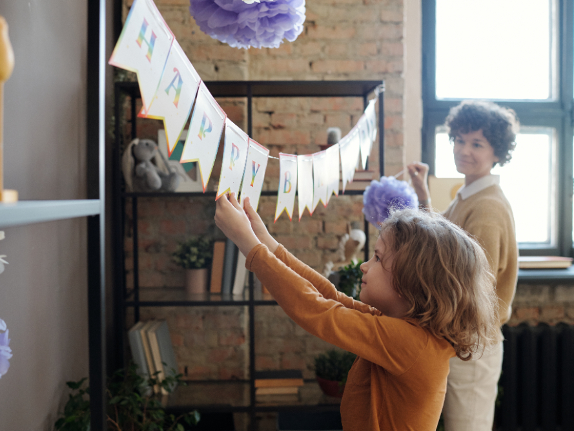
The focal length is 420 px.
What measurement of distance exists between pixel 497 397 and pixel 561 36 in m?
1.99

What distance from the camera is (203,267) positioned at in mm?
1984

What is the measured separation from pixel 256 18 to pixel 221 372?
1.76 meters

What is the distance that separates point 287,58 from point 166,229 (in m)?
1.06

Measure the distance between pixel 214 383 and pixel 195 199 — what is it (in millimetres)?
917

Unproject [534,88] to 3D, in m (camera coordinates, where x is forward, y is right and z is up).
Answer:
(2.46, 1.41, 0.72)

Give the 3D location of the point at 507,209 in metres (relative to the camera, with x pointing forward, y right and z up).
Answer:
(1.48, 0.76, 0.02)

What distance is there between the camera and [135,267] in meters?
2.07

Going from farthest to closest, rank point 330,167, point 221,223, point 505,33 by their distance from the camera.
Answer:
point 505,33 > point 330,167 > point 221,223

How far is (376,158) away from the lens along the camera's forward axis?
2.22m

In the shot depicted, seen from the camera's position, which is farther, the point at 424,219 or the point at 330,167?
the point at 330,167

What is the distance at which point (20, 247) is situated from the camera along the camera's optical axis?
1122 millimetres

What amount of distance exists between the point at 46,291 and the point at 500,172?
91.4 inches

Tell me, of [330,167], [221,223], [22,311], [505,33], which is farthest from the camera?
[505,33]

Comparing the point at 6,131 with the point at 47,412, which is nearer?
the point at 6,131

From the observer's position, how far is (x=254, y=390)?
5.99ft

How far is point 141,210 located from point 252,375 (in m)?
0.97

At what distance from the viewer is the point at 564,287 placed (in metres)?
2.28

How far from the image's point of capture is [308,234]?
2182 mm

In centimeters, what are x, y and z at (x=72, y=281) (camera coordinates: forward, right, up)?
(149, -76, -23)

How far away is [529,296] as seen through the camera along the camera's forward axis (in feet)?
7.45

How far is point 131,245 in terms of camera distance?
2.10 metres

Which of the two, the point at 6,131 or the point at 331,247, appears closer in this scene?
the point at 6,131
